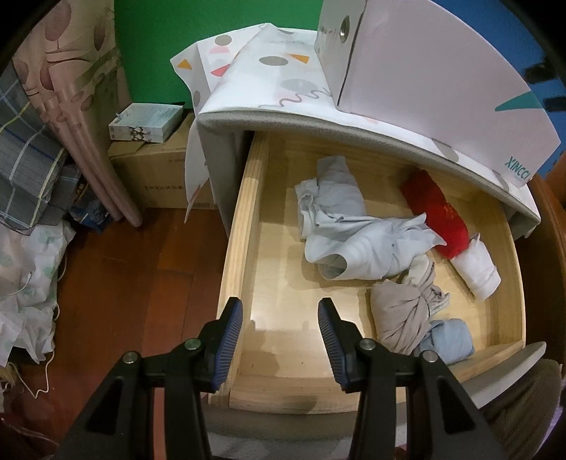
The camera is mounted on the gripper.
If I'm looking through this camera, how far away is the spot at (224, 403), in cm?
11.3 cm.

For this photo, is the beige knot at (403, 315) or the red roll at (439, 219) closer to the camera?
The beige knot.

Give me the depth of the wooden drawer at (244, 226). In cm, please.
16.8 cm.

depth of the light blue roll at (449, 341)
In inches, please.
6.2 in.

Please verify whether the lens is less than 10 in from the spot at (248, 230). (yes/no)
Yes.

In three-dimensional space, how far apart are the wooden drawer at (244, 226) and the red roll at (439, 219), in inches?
10.0 in.

